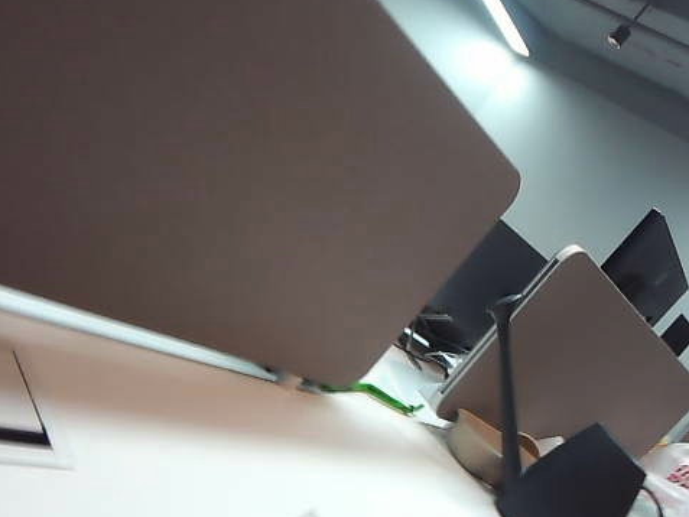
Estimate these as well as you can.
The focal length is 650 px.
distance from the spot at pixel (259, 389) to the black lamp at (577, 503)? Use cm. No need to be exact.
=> The distance is about 43 centimeters.
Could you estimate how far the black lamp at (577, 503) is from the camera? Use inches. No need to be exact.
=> The depth is 31 inches.
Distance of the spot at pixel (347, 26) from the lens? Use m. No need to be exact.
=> Somewhere near 0.49 meters.
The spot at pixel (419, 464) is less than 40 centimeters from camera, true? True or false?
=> false
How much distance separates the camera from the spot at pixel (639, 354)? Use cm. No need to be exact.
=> The depth is 122 centimeters.
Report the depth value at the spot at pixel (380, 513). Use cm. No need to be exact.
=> The spot at pixel (380, 513) sits about 60 centimeters away.
